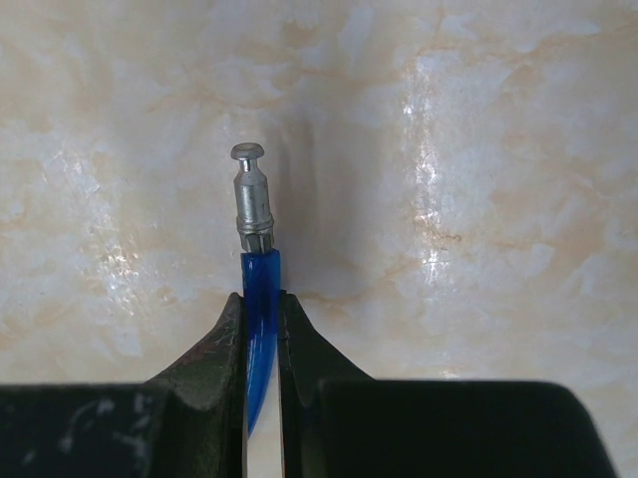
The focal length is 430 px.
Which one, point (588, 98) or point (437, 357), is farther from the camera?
point (437, 357)

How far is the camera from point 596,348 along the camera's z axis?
15.7 centimetres

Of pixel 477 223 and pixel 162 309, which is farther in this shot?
pixel 162 309

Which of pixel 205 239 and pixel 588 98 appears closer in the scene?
pixel 588 98

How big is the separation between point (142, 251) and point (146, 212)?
0.052ft

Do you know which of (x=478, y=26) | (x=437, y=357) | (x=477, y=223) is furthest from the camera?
(x=437, y=357)

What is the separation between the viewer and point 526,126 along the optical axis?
130mm

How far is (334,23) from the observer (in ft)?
0.402

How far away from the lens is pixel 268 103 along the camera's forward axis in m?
0.131

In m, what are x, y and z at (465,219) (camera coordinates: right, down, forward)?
(0.046, -0.006, 0.142)

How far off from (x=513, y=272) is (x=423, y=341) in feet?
0.129

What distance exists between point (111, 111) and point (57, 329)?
0.096m

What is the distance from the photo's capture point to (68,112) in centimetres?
13.5

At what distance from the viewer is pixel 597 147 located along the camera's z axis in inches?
5.18

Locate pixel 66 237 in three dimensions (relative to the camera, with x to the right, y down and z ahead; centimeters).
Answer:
(-9.5, -0.1, 15.3)

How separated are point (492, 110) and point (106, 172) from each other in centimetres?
12.5

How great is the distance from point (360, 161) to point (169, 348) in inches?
4.14

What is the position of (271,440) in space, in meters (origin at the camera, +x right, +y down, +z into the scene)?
(-0.021, 0.088, 0.185)

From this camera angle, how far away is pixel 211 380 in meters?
0.073

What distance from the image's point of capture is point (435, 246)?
14.6 centimetres

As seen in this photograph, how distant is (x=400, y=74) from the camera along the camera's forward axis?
127 millimetres

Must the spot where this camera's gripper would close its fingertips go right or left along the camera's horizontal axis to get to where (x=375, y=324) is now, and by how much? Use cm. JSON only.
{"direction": "right", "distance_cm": 3.7}

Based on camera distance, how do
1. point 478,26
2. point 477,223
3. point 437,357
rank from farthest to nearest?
point 437,357 > point 477,223 > point 478,26

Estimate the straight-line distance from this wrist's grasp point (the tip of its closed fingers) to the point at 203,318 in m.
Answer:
0.032

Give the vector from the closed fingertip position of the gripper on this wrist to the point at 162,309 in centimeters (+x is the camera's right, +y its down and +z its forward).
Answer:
(-4.4, 0.6, 1.5)

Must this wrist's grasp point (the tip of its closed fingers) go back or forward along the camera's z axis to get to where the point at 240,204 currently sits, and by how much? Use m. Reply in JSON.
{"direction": "back", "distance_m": 0.026}
